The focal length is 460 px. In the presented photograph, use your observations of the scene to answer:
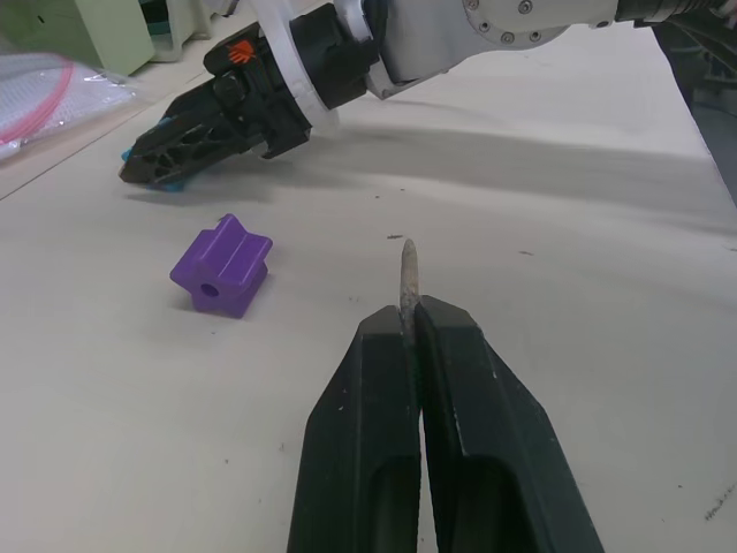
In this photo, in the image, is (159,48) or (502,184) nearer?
(502,184)

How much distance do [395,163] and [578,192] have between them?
0.345ft

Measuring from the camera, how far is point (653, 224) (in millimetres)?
226

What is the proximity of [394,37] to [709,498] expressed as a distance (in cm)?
21.9

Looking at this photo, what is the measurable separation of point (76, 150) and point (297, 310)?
22.2 centimetres

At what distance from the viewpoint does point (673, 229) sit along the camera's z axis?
22.3 centimetres

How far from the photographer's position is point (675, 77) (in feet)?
1.184

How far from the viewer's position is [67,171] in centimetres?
29.1

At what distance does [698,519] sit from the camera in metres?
0.125

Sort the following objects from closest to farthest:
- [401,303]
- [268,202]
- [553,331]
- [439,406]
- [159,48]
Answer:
[439,406] → [401,303] → [553,331] → [268,202] → [159,48]

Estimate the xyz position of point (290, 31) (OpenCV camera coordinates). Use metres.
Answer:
(-0.037, -0.117, 0.216)

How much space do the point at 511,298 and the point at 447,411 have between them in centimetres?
13.5

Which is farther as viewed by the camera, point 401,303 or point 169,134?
point 169,134

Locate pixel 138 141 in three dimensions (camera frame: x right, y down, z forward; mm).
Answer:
(-122, -71, 238)

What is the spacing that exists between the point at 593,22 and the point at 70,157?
0.323 metres

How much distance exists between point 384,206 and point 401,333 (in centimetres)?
17.2

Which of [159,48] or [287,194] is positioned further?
[159,48]

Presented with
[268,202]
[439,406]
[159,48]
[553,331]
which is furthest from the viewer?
[159,48]

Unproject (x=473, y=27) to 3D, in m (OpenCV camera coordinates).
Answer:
(0.049, -0.116, 0.211)

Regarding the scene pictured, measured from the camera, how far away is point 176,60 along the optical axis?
417mm

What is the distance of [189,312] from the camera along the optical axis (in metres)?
0.193

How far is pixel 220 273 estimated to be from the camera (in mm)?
177

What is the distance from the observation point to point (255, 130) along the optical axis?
0.774 ft
